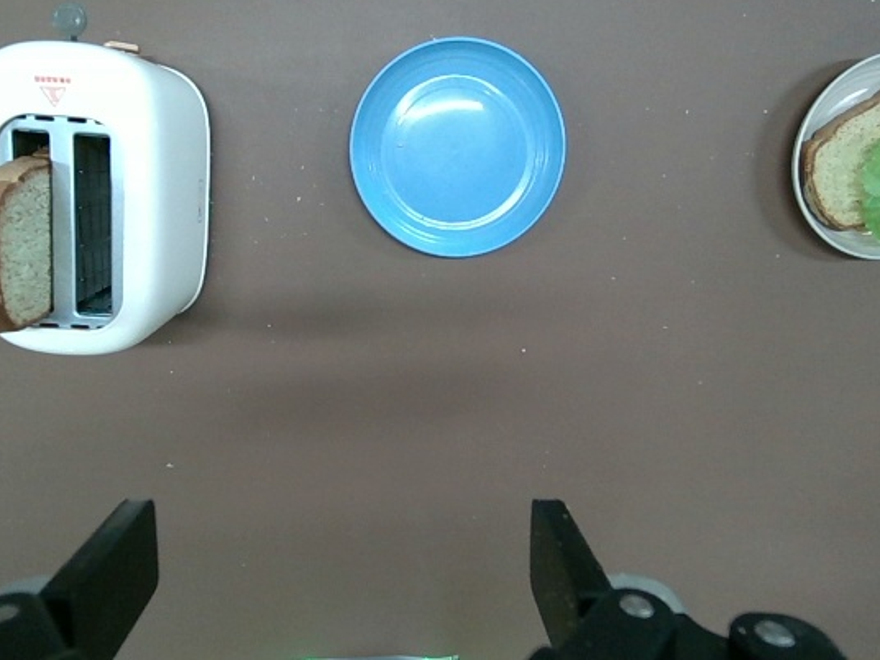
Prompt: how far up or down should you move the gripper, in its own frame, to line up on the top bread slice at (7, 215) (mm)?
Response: Up 77 mm.

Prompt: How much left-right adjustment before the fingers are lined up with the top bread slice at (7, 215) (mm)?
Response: Left 220 mm.

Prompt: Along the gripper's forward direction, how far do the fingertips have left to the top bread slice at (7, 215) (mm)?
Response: 226 mm.

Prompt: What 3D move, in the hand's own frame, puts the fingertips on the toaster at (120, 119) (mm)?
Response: Left 173 mm / up 144 mm / forward 283 mm.

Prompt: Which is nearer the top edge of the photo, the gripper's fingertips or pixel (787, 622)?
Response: The gripper's fingertips.

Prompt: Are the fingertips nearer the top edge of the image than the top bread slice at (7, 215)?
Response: No.

